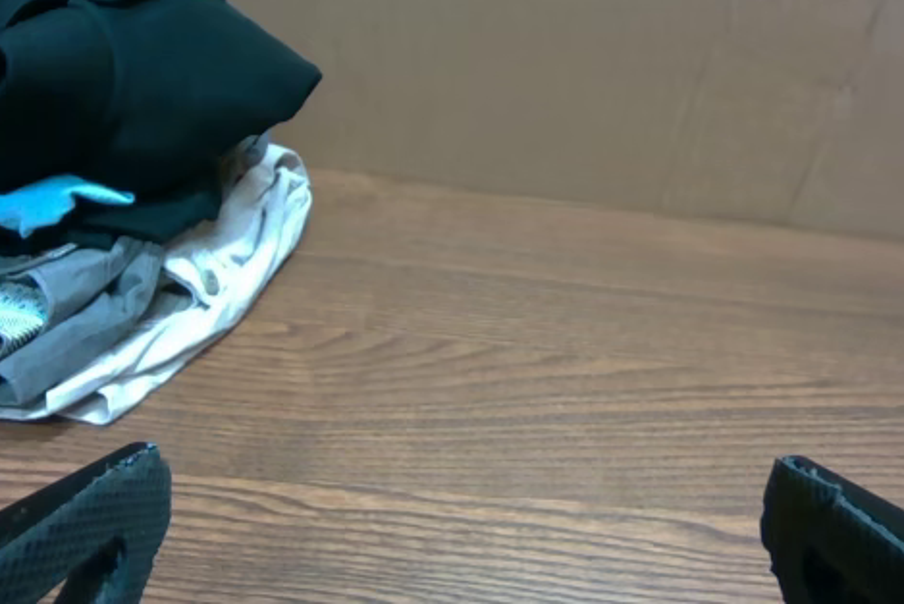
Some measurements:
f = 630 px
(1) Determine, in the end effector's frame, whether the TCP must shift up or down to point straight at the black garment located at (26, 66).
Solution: Move up.
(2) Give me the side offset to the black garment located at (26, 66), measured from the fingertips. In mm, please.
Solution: From here, 183 millimeters to the left.
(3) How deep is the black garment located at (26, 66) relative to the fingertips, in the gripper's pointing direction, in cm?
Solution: 19.3 centimeters or so.
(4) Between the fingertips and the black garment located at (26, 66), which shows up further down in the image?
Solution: The fingertips are further down in the image.
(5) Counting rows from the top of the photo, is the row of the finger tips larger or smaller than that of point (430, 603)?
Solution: The row number is smaller for the finger tips.
